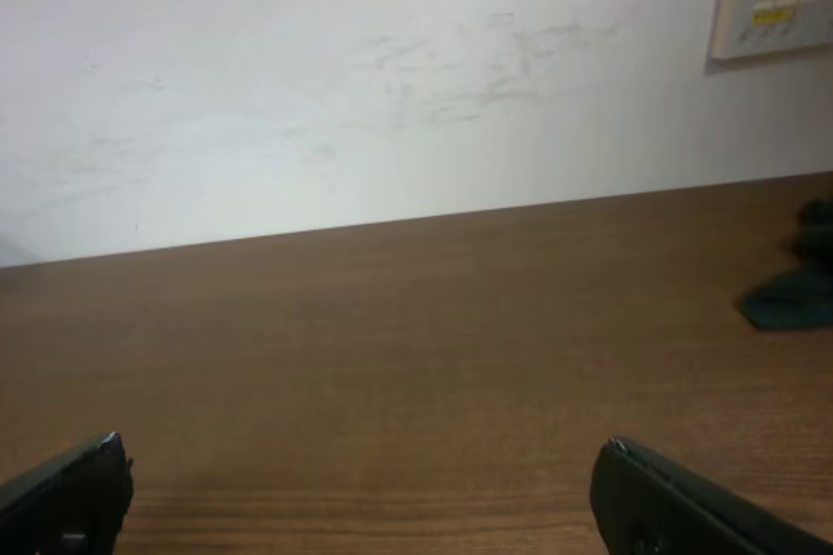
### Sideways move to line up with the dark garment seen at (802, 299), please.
Estimate: 13.0 in to the right.

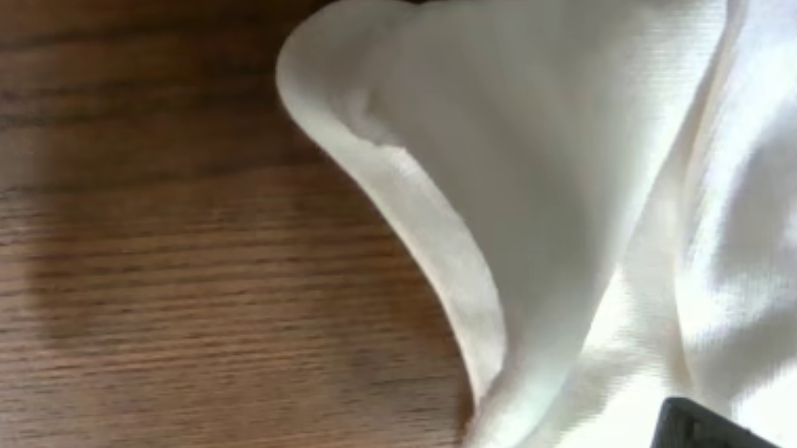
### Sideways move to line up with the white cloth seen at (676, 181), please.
Estimate: 2.3 in to the right.

